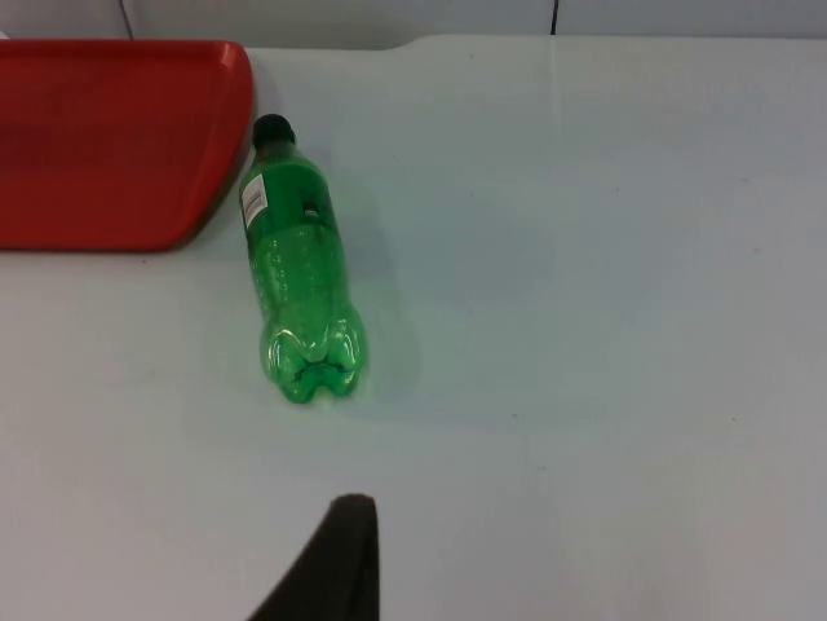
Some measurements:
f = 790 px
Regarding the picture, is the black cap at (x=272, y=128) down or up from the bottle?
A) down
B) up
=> B
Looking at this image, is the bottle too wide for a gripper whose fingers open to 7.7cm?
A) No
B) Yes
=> A
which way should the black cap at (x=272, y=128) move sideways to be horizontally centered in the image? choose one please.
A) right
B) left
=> A
